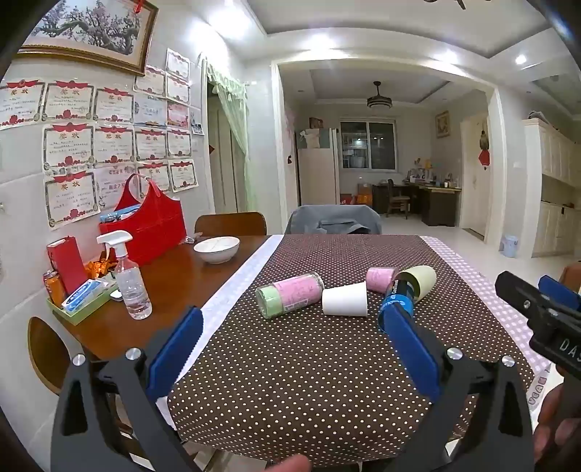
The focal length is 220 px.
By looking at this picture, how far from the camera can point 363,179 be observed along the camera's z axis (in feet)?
15.96

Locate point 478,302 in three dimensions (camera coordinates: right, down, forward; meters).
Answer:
(0.453, 0.146, 0.382)

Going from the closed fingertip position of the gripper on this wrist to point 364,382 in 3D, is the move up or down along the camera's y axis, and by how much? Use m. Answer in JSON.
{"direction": "down", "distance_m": 0.170}

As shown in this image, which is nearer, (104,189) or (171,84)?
(104,189)

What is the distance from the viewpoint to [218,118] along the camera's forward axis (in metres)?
2.21

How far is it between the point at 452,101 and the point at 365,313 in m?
4.83

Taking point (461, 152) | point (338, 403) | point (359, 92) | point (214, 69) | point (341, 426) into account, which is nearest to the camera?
point (341, 426)

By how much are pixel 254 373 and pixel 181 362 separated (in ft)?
0.88

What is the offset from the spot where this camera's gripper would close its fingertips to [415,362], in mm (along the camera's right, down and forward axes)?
(51, 15, -59)

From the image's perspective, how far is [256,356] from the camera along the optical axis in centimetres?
33.7

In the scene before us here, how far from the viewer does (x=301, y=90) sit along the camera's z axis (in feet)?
10.92

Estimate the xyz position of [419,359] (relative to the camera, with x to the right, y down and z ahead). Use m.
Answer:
(0.051, 0.047, 0.069)

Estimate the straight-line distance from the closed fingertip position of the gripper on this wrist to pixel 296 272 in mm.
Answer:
516

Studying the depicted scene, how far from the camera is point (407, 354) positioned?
80 millimetres

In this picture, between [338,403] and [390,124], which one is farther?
[390,124]

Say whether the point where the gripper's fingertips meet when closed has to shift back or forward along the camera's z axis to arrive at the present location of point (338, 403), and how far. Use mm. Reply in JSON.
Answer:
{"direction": "forward", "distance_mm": 108}

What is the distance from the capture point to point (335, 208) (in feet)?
4.08

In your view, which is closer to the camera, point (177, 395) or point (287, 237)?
point (177, 395)

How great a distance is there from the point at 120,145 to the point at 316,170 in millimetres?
3724

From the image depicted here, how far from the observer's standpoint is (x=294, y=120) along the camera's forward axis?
12.178 ft

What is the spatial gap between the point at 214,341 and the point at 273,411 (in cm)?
18.8

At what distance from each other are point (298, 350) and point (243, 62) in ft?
9.59

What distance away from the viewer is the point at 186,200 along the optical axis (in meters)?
1.40

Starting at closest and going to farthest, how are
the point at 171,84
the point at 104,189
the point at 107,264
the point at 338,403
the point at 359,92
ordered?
the point at 338,403, the point at 107,264, the point at 104,189, the point at 171,84, the point at 359,92

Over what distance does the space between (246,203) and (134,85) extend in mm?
2042

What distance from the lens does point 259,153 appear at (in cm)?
249.7

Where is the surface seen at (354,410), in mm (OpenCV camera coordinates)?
(83, 221, 222)
